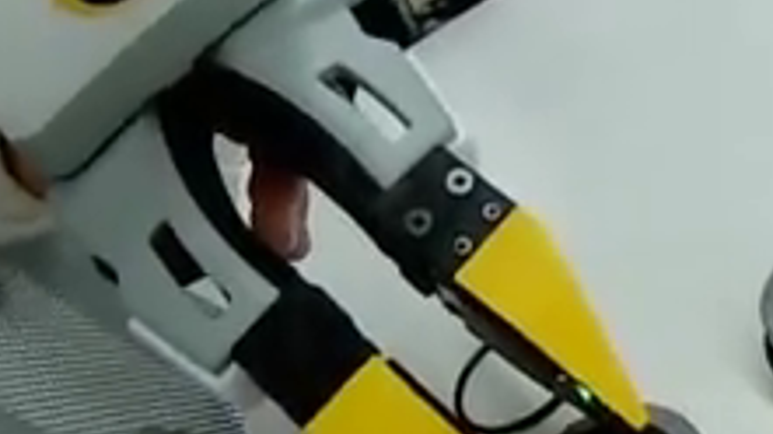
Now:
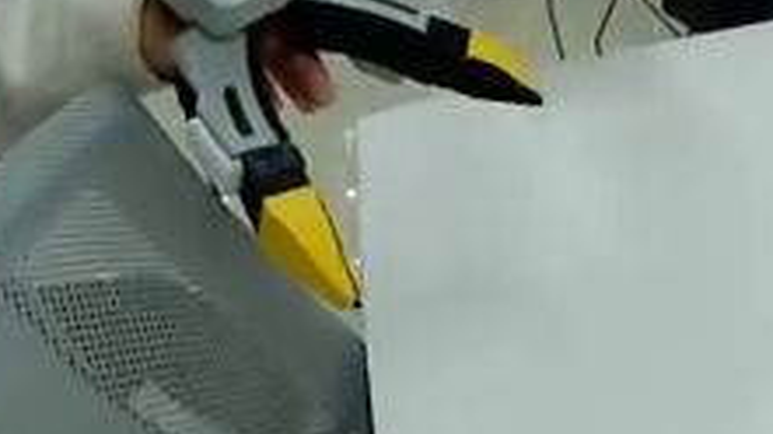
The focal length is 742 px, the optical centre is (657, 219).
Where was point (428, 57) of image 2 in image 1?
moved
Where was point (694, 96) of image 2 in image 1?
[533, 8]
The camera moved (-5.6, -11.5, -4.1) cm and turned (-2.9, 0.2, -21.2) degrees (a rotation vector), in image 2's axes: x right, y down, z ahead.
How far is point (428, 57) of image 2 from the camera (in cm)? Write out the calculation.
Match in image 1: it moved, so can't triangulate
Depth: about 33.7 cm
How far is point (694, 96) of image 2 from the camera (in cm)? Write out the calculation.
Match in image 1: (533, 8)
Lens distortion: too large to triangulate
Depth: about 57.4 cm
